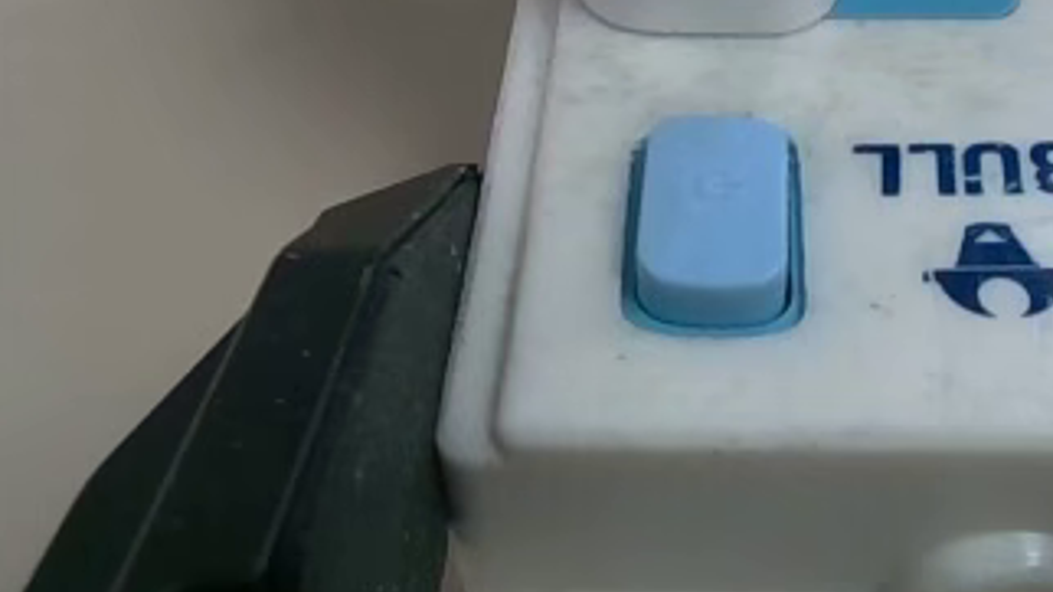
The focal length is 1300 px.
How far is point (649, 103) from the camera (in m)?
0.10
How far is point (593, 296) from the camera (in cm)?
9.0
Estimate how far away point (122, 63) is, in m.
0.15
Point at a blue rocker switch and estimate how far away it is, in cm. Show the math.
Position in the image: (717, 194)
Opposite edges: (629, 224), (796, 224)
Apparent size = 796 − 629 = 167 px
Physical size ≈ 1.2 cm
Distance from the camera = focal length × physical size / apparent size = 1300 × 1.2 / 167 = 9.3 cm
